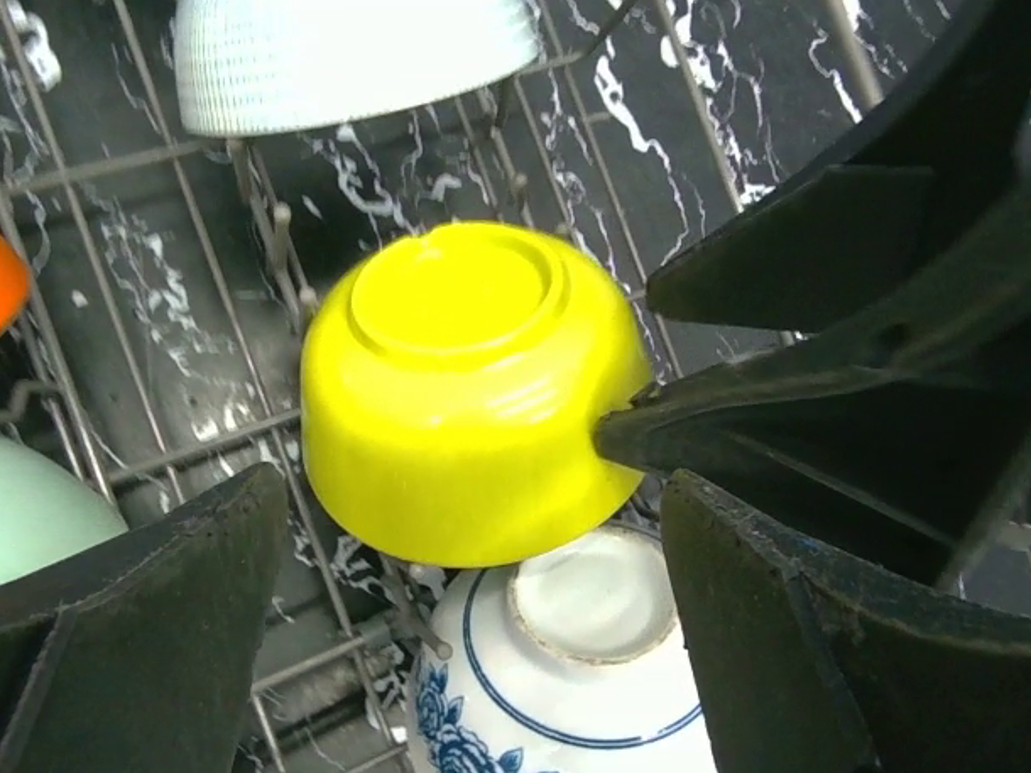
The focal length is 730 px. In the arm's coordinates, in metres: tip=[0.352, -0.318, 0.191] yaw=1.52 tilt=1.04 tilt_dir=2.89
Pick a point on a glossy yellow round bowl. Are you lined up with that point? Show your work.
Glossy yellow round bowl: at (472, 356)
Going straight down, the gripper lands at: (427, 483)
Gap right in the picture ≈ 0.008 m
Gap up in the picture ≈ 0.031 m
Picture right, in the arm's axes = (cos(yaw), sin(yaw)) = (cos(1.52), sin(1.52)) = (0.051, 0.999)
Picture up, in the arm's axes = (-sin(yaw), cos(yaw)) = (-0.999, 0.051)
Move = gap right × picture right + gap up × picture up = 0.008 × (0.051, 0.999) + 0.031 × (-0.999, 0.051) = (-0.031, 0.010) m
Goal = tip + move = (0.352, -0.318) + (-0.031, 0.010) = (0.321, -0.308) m
Distance to move = √((-0.031)² + 0.010²) = 0.033 m
Lined up (within 0.02 m)? 0.033 ≥ 0.02, so no
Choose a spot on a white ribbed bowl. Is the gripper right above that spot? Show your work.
White ribbed bowl: at (303, 54)
Going straight down, the gripper lands at: (427, 483)
Gap right in the picture ≈ -0.034 m
Gap up in the picture ≈ 0.105 m
Picture right, in the arm's axes = (cos(yaw), sin(yaw)) = (cos(1.52), sin(1.52)) = (0.051, 0.999)
Picture up, in the arm's axes = (-sin(yaw), cos(yaw)) = (-0.999, 0.051)
Move = gap right × picture right + gap up × picture up = -0.034 × (0.051, 0.999) + 0.105 × (-0.999, 0.051) = (-0.107, -0.029) m
Goal = tip + move = (0.352, -0.318) + (-0.107, -0.029) = (0.245, -0.347) m
Distance to move = √((-0.107)² + (-0.029)²) = 0.111 m
Lined up (within 0.02 m)? 0.111 ≥ 0.02, so no
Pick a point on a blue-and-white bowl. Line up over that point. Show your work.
Blue-and-white bowl: at (551, 711)
Going straight down, the gripper lands at: (427, 483)
Gap right in the picture ≈ 0.033 m
Gap up in the picture ≈ -0.056 m
Picture right, in the arm's axes = (cos(yaw), sin(yaw)) = (cos(1.52), sin(1.52)) = (0.051, 0.999)
Picture up, in the arm's axes = (-sin(yaw), cos(yaw)) = (-0.999, 0.051)
Move = gap right × picture right + gap up × picture up = 0.033 × (0.051, 0.999) + (-0.056) × (-0.999, 0.051) = (0.058, 0.030) m
Goal = tip + move = (0.352, -0.318) + (0.058, 0.030) = (0.410, -0.288) m
Distance to move = √(0.058² + 0.030²) = 0.065 m
Already lined up (within 0.02 m)? 0.065 ≥ 0.02, so no
